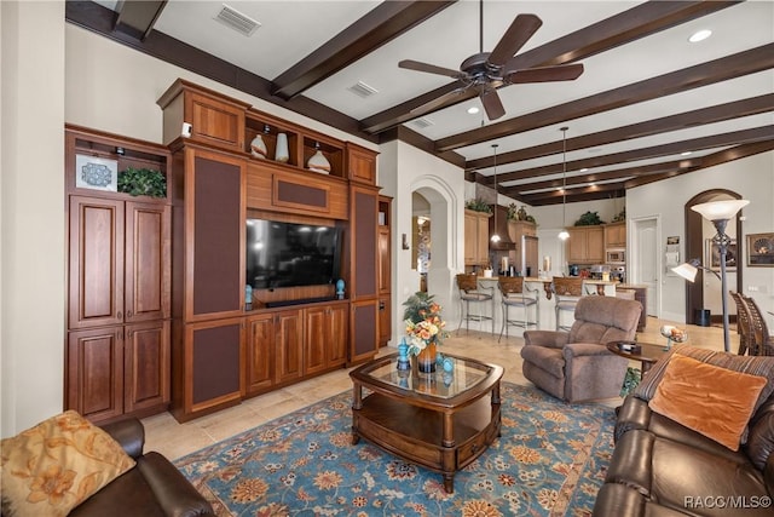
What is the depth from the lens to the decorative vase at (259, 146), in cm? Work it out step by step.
Edges: (258, 134), (258, 158)
Real span across the view ≈ 26.5 cm
Span in the image = 158 − 134 = 24 px
Focal length ≈ 330 px
Depth = focal length × real span / span in the image = 330 × 26.5 / 24 = 364.4 cm
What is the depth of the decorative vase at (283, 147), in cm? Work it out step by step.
Edges: (282, 132), (282, 162)
Real span across the view ≈ 35.1 cm
Span in the image = 162 − 132 = 30 px
Depth = focal length × real span / span in the image = 330 × 35.1 / 30 = 386.1 cm
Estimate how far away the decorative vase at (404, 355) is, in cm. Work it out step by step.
Edges: (402, 337), (404, 370)
Real span across the view ≈ 28.2 cm
Span in the image = √((404 − 402)² + (370 − 337)²) = 33 px
Depth = focal length × real span / span in the image = 330 × 28.2 / 33 = 282.0 cm
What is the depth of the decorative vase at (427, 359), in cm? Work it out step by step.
Edges: (430, 342), (427, 373)
Real span across the view ≈ 25.8 cm
Span in the image = √((430 − 427)² + (373 − 342)²) = 31 px
Depth = focal length × real span / span in the image = 330 × 25.8 / 31 = 274.6 cm
